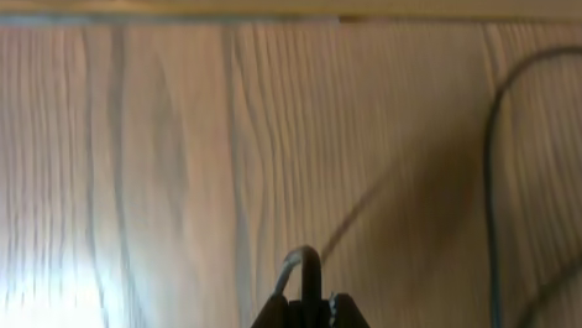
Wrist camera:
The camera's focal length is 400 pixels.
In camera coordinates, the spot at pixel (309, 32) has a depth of 281 millimeters.
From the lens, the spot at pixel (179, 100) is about 260 millimeters away.
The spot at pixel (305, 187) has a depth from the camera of 259 millimeters.
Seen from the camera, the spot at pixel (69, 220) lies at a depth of 239 millimeters.
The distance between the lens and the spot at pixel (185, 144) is 255 millimeters.
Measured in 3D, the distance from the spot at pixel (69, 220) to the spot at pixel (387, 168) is 198 millimeters.
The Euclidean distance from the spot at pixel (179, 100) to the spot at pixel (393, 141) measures 144 millimeters.
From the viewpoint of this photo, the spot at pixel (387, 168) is 269 millimeters away.
